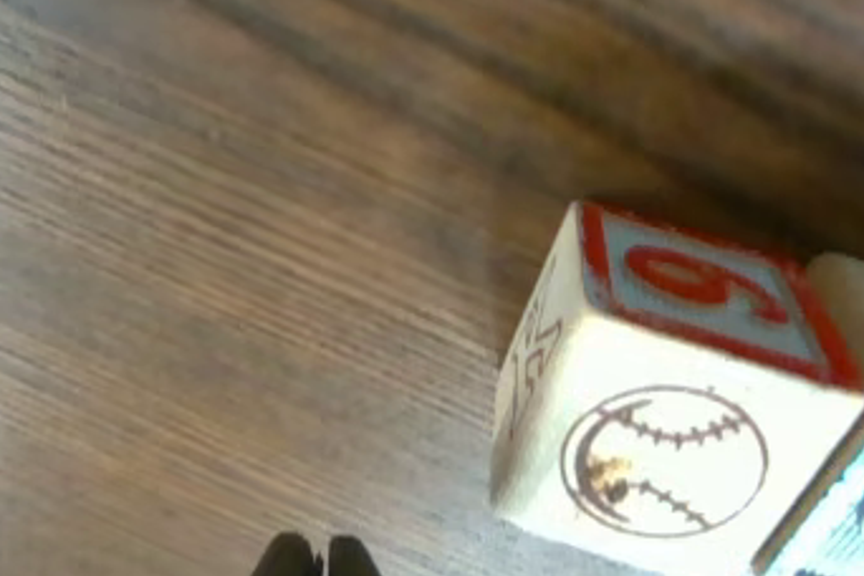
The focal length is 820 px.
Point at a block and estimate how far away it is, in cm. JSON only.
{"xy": [678, 390], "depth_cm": 8.2}
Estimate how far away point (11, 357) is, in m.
0.14
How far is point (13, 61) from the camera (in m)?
0.12
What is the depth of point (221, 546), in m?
0.15
